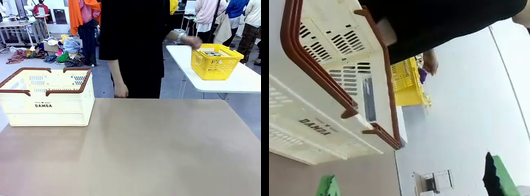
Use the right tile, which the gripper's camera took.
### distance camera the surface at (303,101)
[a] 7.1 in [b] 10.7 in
[b]

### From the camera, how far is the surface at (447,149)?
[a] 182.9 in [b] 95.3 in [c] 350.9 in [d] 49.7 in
[a]

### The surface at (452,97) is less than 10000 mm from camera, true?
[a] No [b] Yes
[b]

